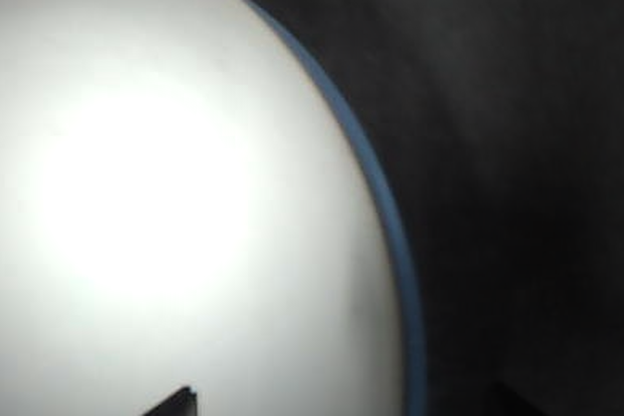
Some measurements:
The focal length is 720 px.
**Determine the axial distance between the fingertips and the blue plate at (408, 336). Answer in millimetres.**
13 millimeters

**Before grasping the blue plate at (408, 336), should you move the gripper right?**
yes

